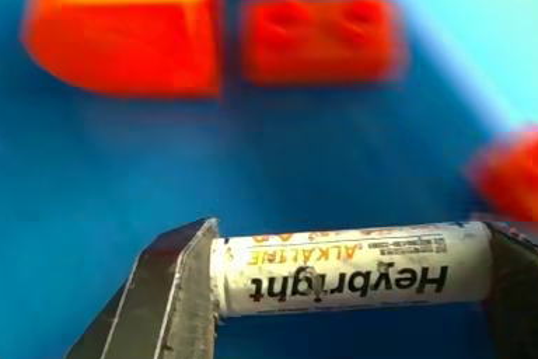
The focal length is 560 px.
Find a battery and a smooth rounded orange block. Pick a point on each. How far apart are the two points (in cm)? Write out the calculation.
Battery: at (418, 262), depth ≈ 9.3 cm
Smooth rounded orange block: at (125, 6), depth ≈ 10.2 cm
Offset in the image plane ≈ 6.9 cm
Depth offset = 10.2 − 9.3 = 0.9 cm
Straight-line distance = √(offset in the image plane² + depth offset²) = √(6.9² + 0.9²) = 7.0 cm
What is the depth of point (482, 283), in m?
0.093
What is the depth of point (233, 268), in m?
0.095
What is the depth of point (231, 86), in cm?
12.6
